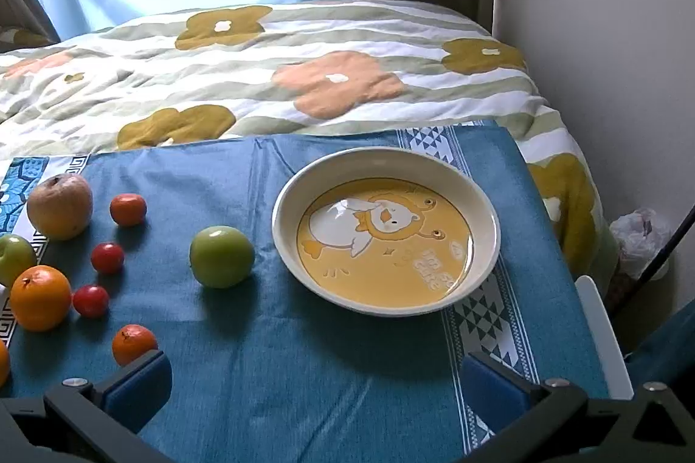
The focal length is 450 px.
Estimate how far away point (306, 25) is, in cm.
114.8
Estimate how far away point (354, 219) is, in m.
0.425
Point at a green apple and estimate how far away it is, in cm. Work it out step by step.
Location: (220, 256)
Edge pixels: (189, 257), (254, 257)
Span in the image = 254 - 189 = 65 px
True span: about 5.4 cm
Depth = focal length * true span / span in the image = 450 * 5.4 / 65 = 37.4 cm
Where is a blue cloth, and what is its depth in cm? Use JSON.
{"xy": [287, 383], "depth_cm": 32.5}
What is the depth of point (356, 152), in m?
0.449
